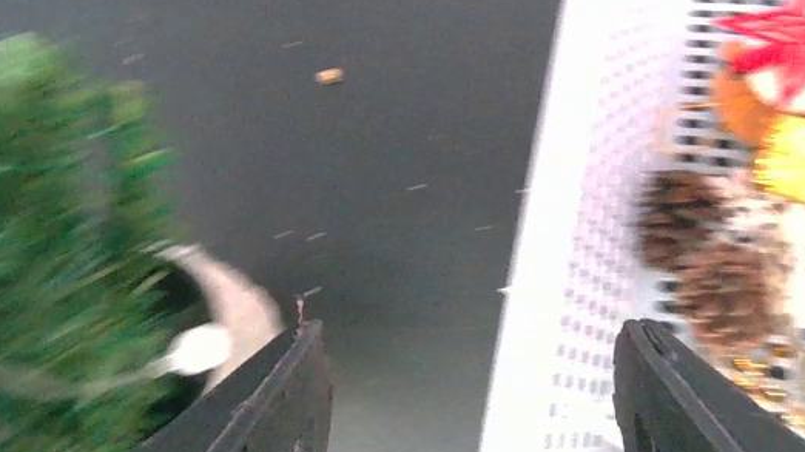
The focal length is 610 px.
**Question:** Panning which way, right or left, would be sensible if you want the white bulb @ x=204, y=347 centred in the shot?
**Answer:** left

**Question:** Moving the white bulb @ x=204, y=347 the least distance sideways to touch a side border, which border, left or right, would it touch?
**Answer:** left

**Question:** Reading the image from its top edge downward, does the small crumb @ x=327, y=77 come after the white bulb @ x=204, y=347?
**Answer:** no

